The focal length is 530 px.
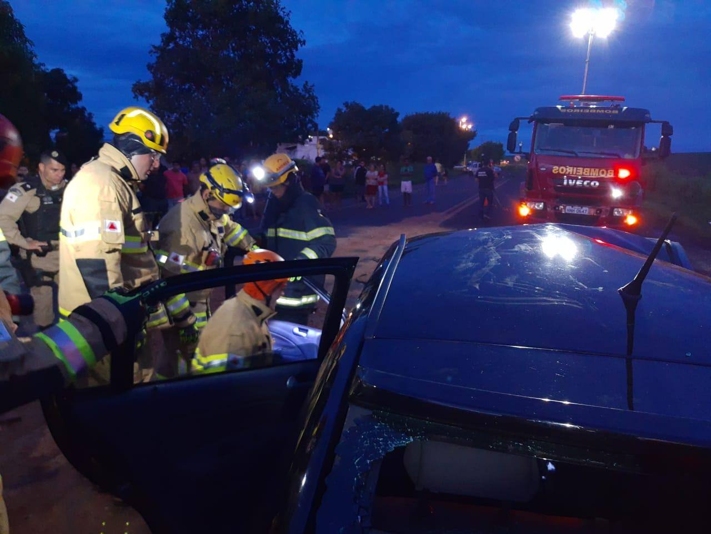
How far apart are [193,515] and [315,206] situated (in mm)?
2366

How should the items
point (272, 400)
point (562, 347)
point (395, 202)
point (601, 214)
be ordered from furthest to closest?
point (395, 202) → point (601, 214) → point (272, 400) → point (562, 347)

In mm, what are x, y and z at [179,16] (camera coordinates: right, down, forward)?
(-6927, -9807, 20656)

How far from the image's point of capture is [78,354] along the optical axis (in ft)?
5.51

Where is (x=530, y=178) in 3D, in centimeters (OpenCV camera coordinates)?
(332, -167, 1000)

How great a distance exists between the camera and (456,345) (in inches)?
51.5

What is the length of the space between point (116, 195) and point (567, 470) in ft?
8.25

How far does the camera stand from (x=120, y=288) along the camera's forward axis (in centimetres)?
210

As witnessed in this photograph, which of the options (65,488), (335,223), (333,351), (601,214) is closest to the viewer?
(333,351)

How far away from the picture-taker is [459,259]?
6.54ft

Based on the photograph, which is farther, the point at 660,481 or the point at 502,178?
the point at 502,178

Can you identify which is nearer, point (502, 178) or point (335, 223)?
point (335, 223)

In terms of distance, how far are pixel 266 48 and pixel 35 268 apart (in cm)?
1875

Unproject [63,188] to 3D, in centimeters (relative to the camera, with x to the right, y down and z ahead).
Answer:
(-265, -71, 478)

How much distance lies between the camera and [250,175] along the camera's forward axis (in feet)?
45.5

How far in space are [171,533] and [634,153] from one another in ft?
31.8

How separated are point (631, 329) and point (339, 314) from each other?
146 centimetres

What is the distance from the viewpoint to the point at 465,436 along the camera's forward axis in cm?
109

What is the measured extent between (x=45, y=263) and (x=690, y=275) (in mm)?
4759

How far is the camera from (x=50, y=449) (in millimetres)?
3289

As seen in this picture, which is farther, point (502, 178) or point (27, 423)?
point (502, 178)

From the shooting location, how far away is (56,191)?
4.75 m

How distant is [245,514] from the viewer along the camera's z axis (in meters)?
2.02
